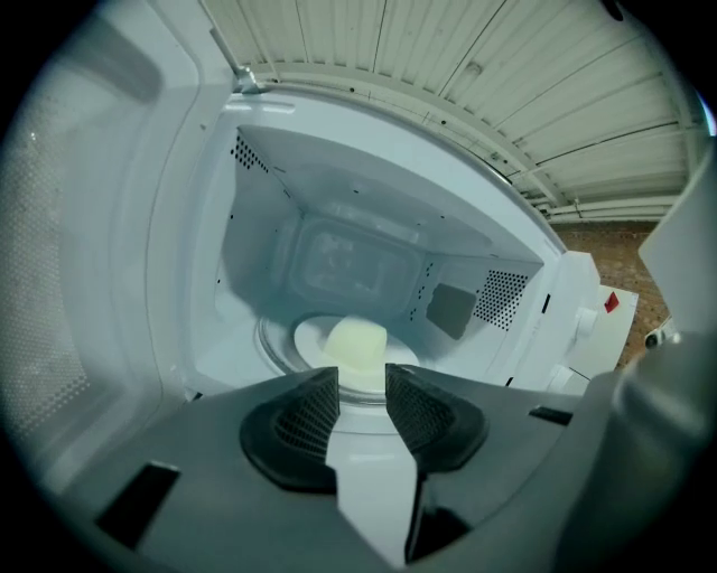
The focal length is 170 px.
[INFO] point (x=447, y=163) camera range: 3.5 in.
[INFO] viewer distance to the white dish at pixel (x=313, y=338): 6.9 in.
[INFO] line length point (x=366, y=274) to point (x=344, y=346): 8.5 in.
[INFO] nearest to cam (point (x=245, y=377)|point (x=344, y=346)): Point (x=245, y=377).
